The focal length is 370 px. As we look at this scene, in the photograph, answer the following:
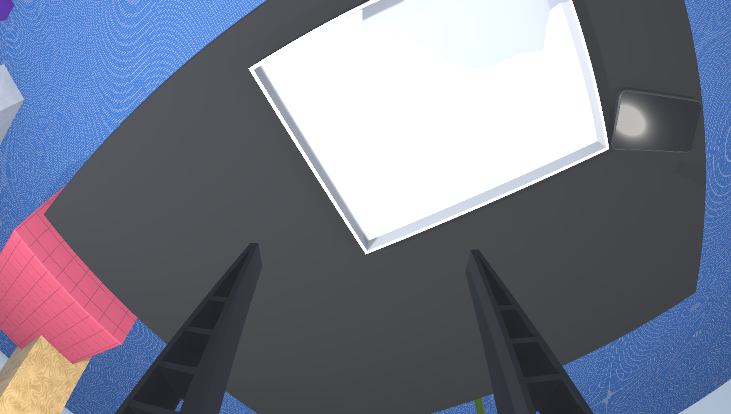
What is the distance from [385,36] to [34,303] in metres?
1.209

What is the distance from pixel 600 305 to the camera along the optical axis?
0.495 metres

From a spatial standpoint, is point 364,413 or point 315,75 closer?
point 315,75

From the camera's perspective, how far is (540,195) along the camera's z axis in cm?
39.7

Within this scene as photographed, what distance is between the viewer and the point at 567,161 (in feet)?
1.173

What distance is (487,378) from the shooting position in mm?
585

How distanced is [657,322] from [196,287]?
7.924 ft

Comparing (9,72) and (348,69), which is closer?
(348,69)

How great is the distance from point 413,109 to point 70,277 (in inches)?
38.43

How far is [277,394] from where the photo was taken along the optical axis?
62.0 cm

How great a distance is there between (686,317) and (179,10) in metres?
3.075

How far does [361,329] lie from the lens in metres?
0.513

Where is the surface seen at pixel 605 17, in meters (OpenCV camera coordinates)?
(0.249, -0.196, 0.289)

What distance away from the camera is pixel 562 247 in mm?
435

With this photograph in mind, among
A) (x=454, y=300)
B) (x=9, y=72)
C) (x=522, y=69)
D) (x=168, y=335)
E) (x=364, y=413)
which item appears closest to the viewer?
(x=522, y=69)

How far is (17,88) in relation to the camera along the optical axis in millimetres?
1006

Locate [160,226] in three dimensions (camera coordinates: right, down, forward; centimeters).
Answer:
(-26.8, 2.6, 42.8)
